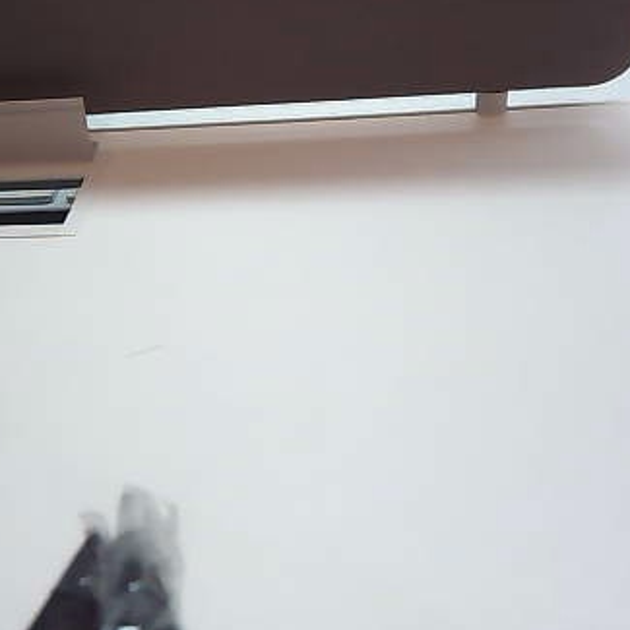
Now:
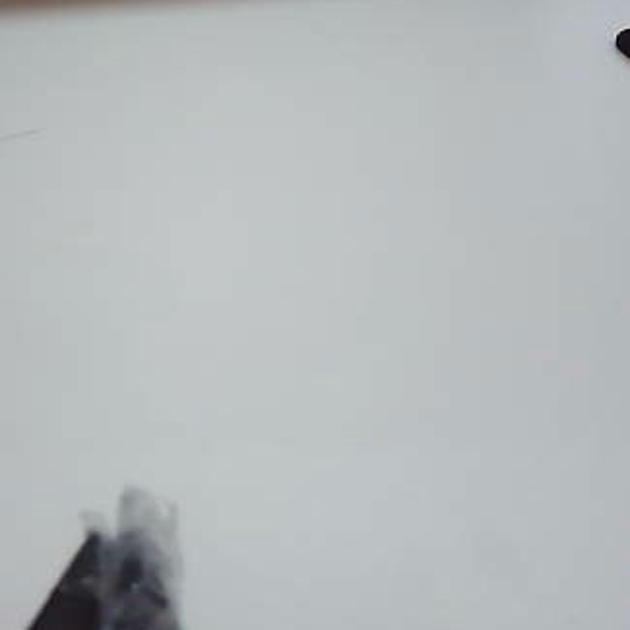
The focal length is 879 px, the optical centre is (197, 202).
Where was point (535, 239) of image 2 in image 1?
[595, 511]
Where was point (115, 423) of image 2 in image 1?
out of view
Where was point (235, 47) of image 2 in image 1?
[329, 254]
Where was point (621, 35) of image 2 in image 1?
out of view
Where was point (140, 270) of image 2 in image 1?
[253, 515]
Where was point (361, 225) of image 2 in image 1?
[442, 481]
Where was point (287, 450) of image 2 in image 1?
out of view
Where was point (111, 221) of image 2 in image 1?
[226, 457]
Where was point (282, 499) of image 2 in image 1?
out of view
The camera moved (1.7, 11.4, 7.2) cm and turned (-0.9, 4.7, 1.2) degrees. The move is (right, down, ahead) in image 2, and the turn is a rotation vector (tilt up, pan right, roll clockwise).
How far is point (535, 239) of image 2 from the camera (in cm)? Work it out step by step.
In image 1: (595, 511)
Lens distortion: small
Corrected for the turn = (595, 511) rotated by (0.9, -4.7, -1.2) degrees = (515, 478)
Parallax in y = 478 − 239 = 239 px
Pixels from centre = 478 − 202 = 276 px
Depth = (focal length × move down − pixels from centre × move ahead) ÷ parallax = (879 × 11.4 − 276 × 7.2) ÷ 239 = (10020.6 − 1987.2) ÷ 239 = 8033.4 ÷ 239 = 33.6 cm
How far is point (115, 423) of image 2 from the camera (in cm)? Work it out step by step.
In image 1: out of view, so can't triangulate
Depth by eye ≈ 28.4 cm
